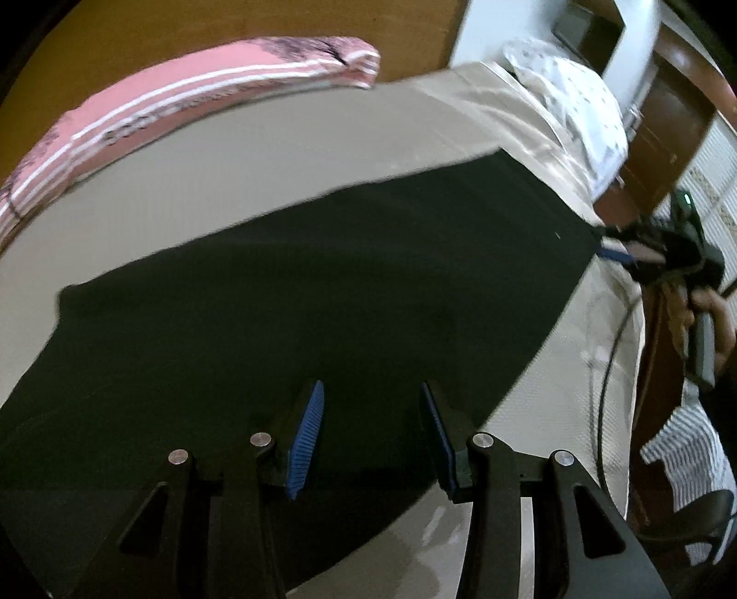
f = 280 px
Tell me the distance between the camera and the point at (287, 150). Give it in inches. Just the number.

10.3

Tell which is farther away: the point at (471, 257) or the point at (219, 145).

point at (219, 145)

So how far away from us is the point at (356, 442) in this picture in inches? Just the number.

5.4

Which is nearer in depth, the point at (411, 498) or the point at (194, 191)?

point at (411, 498)

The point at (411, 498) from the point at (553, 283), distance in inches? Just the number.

8.5

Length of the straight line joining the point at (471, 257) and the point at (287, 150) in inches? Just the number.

8.6

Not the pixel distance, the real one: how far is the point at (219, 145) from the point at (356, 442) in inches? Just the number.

13.1

